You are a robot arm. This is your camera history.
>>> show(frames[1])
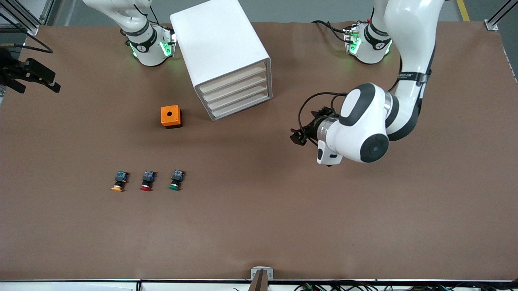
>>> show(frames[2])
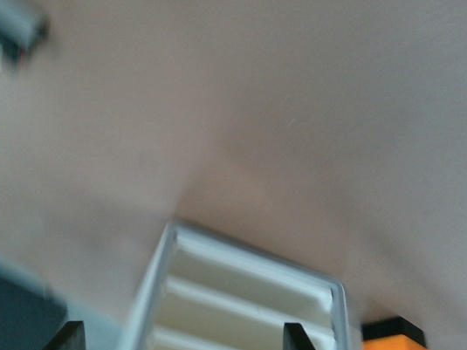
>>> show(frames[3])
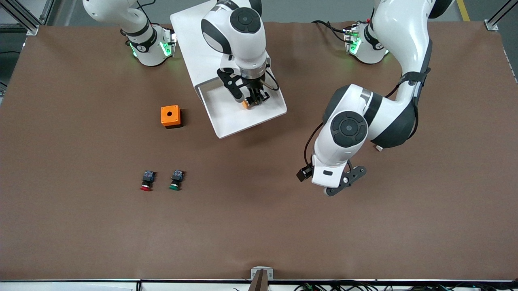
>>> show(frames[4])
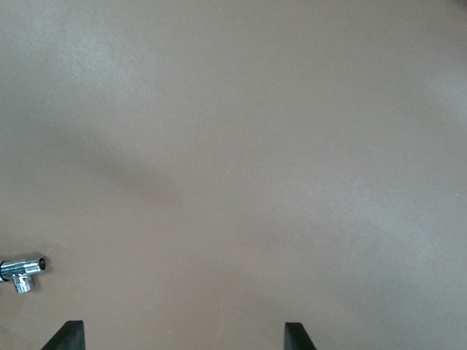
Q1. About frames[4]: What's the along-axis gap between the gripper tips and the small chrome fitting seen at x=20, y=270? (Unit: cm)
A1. 20.9cm.

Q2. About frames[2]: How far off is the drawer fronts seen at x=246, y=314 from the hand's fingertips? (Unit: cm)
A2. 30.4cm.

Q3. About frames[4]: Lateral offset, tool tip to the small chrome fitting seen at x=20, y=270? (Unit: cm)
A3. 19.6cm left.

